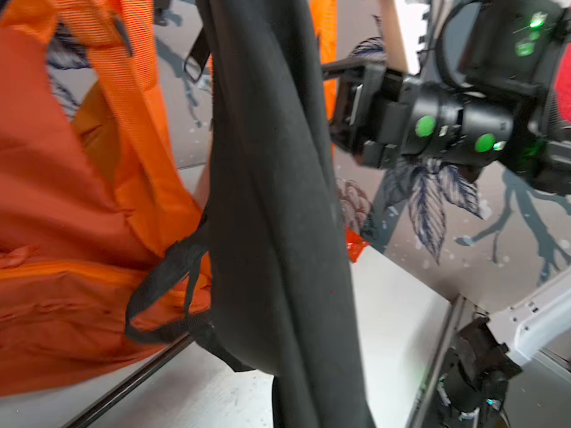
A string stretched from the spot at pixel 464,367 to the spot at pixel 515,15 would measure 17.2 in.
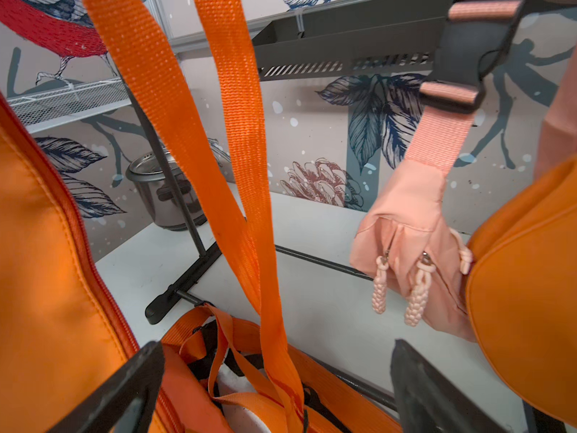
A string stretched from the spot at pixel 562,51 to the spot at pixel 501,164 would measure 6.9 in.
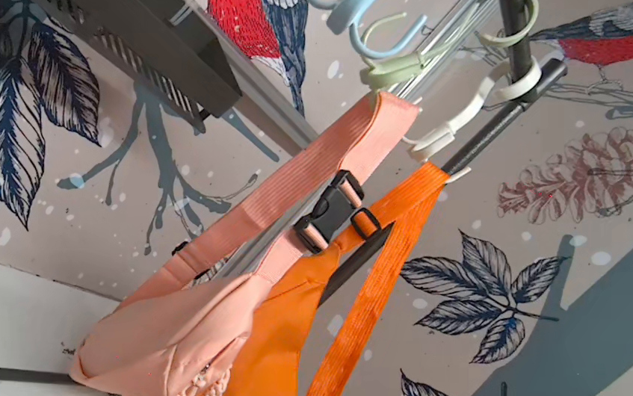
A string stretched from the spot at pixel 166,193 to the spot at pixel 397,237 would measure 15.7 in.
